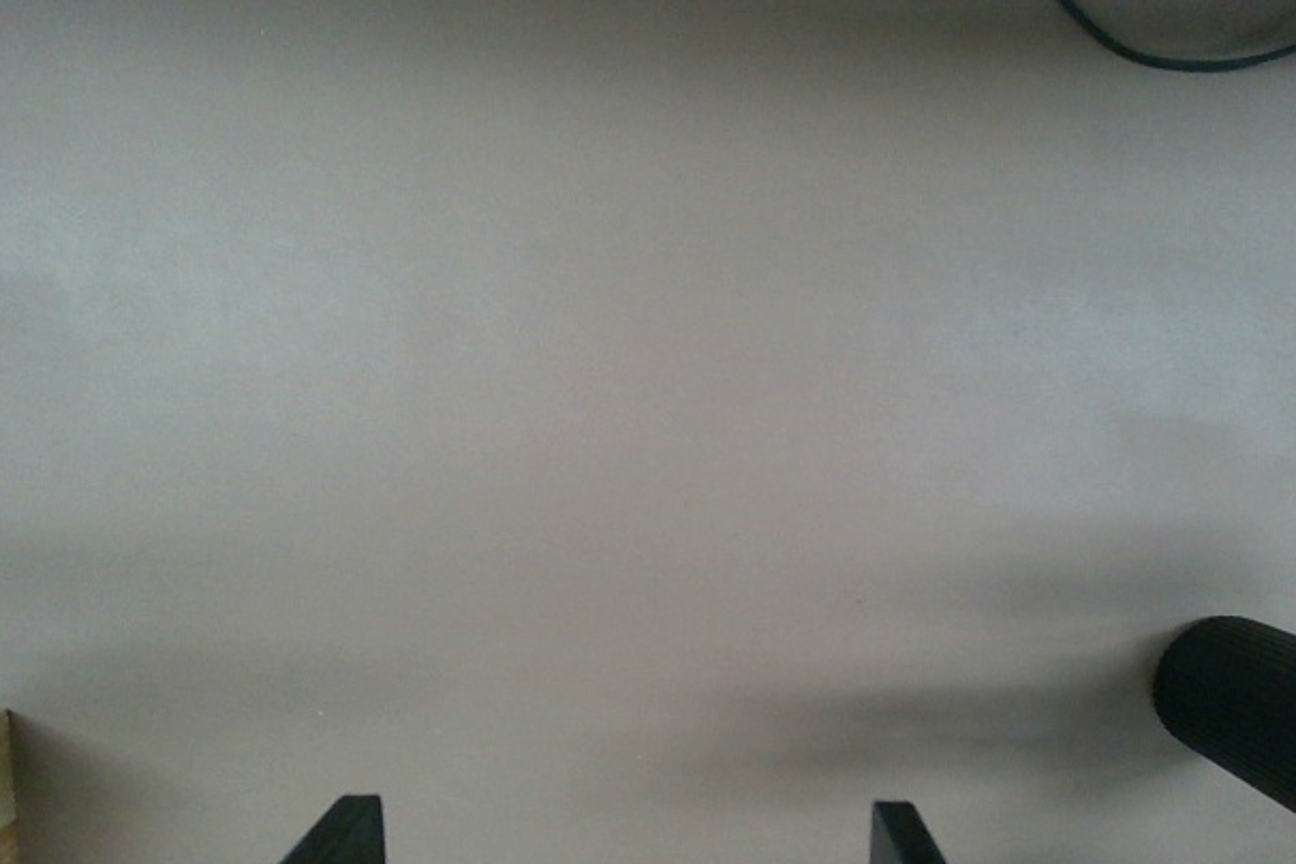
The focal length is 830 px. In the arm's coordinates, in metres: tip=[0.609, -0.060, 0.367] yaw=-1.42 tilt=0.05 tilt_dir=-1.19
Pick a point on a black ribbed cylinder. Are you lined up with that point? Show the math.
Black ribbed cylinder: pixel (1271, 704)
Going straight down, the gripper lands at: (641, 549)
Offset right in the image ≈ 0.350 m
Offset up in the image ≈ -0.080 m
Image right, in the arm's axes = (cos(yaw), sin(yaw)) = (cos(-1.42), sin(-1.42)) = (0.150, -0.989)
Image up, in the arm's axes = (-sin(yaw), cos(yaw)) = (0.989, 0.150)
Move = offset right × image right + offset up × image up = 0.350 × (0.150, -0.989) + (-0.080) × (0.989, 0.150) = (-0.027, -0.358) m
Goal = tip + move = (0.609, -0.060) + (-0.027, -0.358) = (0.582, -0.418) m
Distance to move = √((-0.027)² + (-0.358)²) = 0.359 m
Lined up (within 0.02 m)? 0.359 ≥ 0.02, so no
